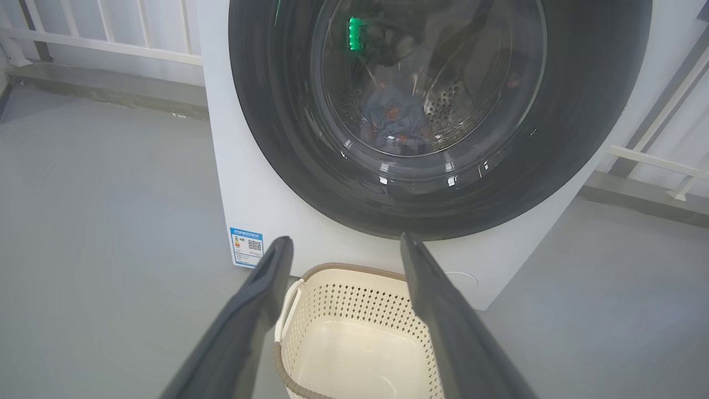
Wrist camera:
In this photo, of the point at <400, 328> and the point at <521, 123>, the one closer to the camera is the point at <521, 123>.
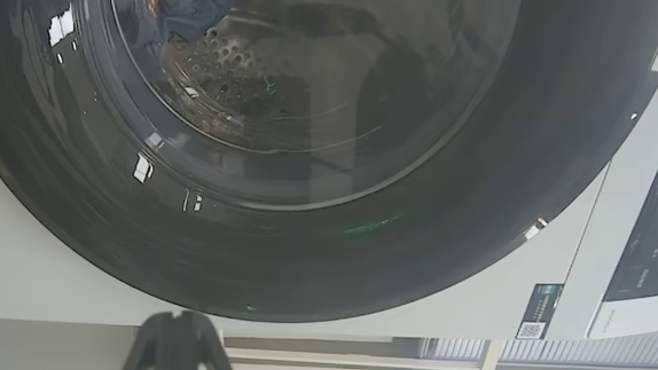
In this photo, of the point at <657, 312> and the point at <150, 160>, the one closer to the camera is the point at <150, 160>.
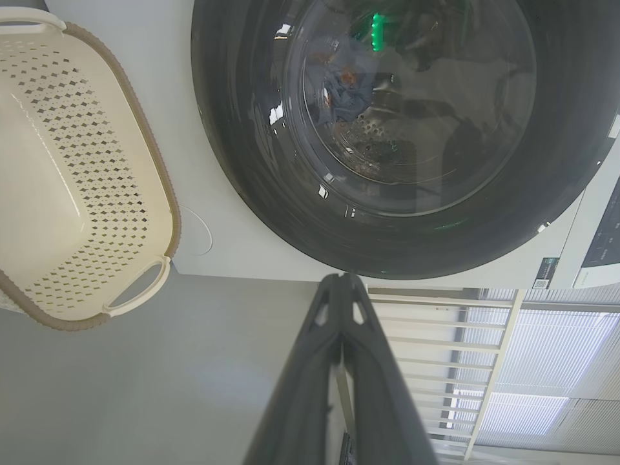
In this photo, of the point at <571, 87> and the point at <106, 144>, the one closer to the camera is the point at <571, 87>.
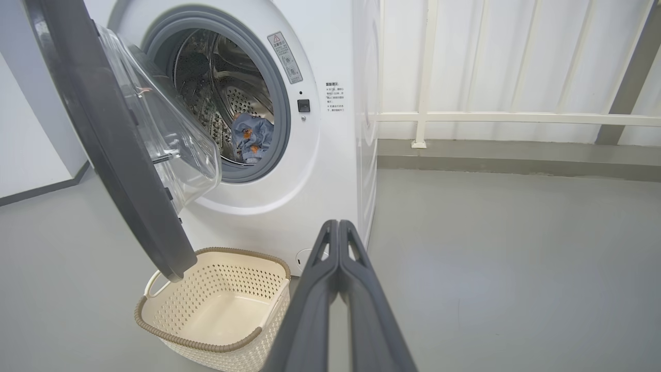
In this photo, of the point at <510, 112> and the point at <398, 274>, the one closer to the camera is the point at <398, 274>.
